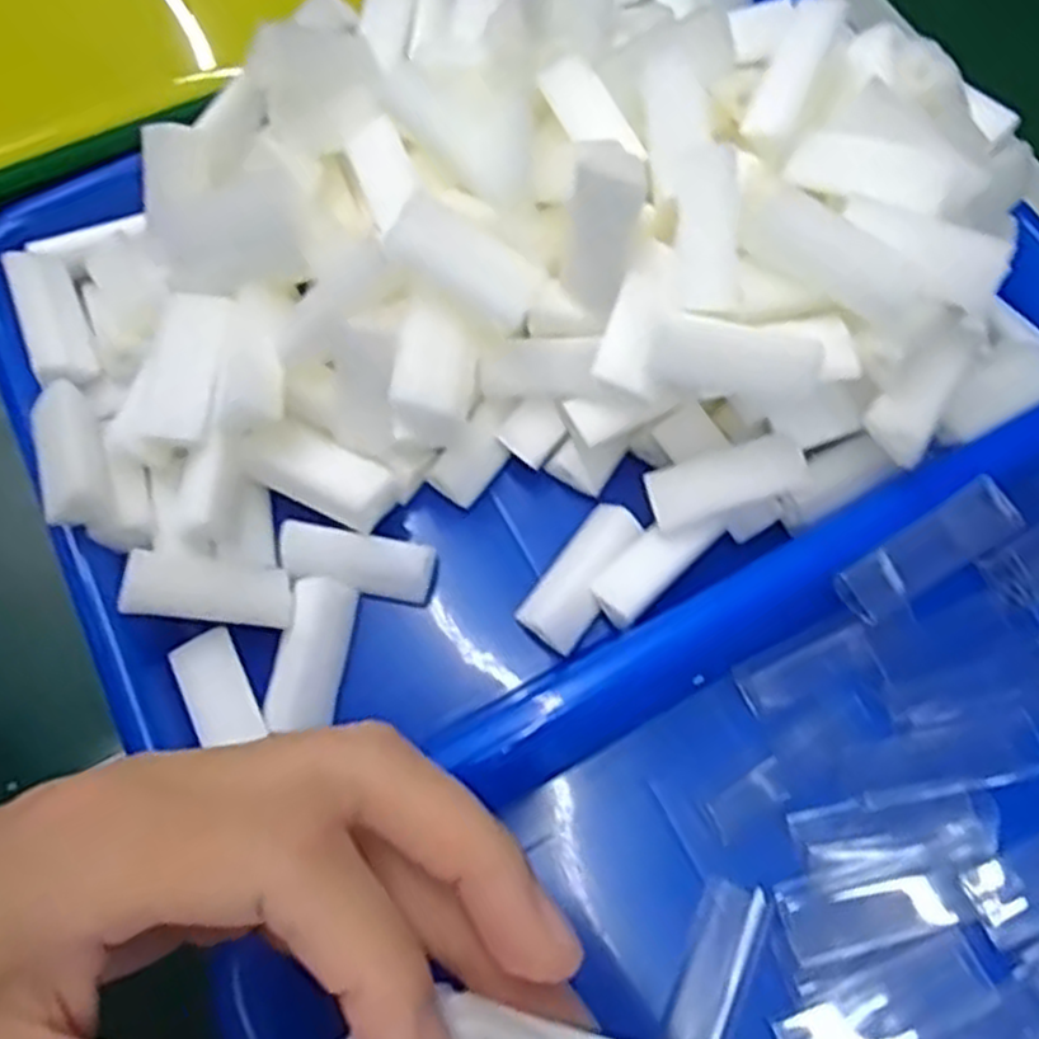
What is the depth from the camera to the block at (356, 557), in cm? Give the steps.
Edge pixels: (280, 548), (434, 578)
Physical span parallel to the image plane ~ 4.8 cm
Span in pixels = sqrt((434 - 280)**2 + (578 - 548)**2) = 157 px
Focal length ~ 960 px
Distance = focal length * physical span / span in pixels = 960 * 4.8 / 157 = 29.4 cm
